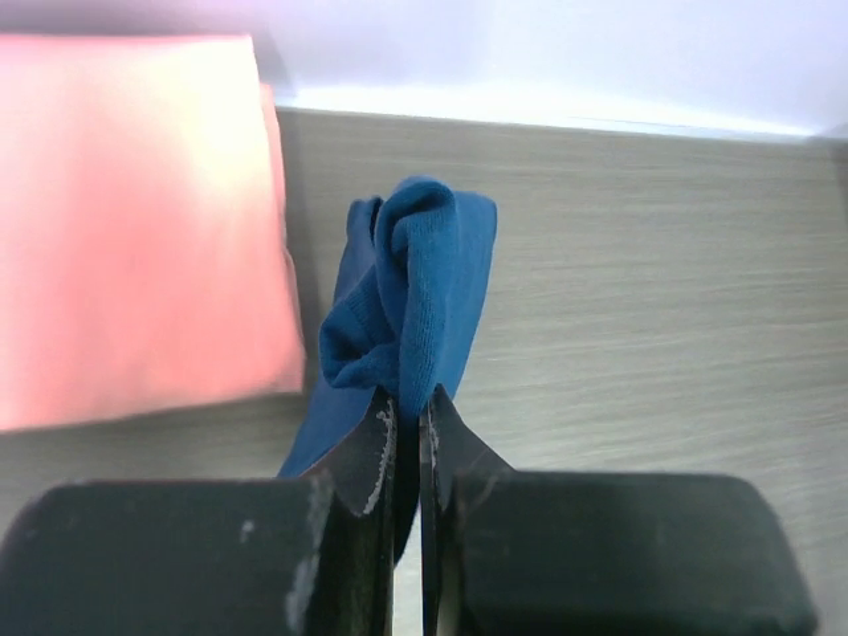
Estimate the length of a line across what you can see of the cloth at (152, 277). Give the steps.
Physical size ≈ 22.2 cm
Edge pixels: (152, 39), (152, 410)
Apparent size = 410 − 39 = 371 px
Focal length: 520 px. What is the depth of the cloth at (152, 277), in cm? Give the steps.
Distance = focal length × physical size ÷ apparent size = 520 × 22.2 ÷ 371 = 31.1 cm
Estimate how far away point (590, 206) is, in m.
0.492
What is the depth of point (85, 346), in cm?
29.7
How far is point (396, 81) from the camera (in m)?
0.426
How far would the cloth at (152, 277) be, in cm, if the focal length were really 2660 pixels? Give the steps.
Distance = focal length × physical size ÷ apparent size = 2660 × 22.2 ÷ 371 = 159.2 cm
